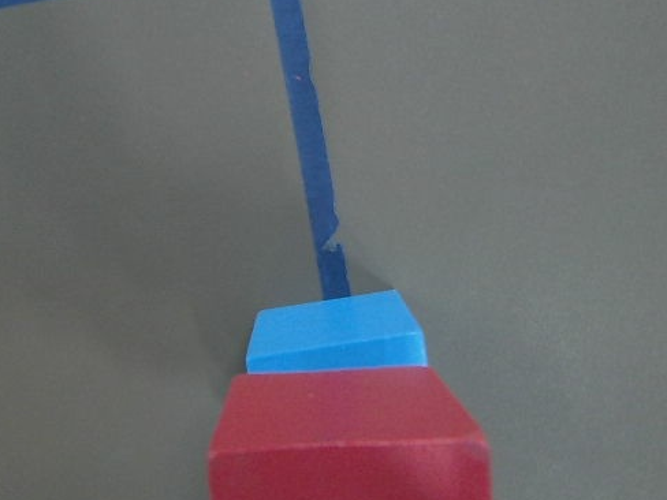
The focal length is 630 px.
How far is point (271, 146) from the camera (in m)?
0.22
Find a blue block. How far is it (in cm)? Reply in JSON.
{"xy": [361, 331], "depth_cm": 18.2}
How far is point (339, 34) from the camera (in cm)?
21.5
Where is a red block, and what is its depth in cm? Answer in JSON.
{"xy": [356, 447], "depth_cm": 11.4}
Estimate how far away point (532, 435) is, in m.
0.23
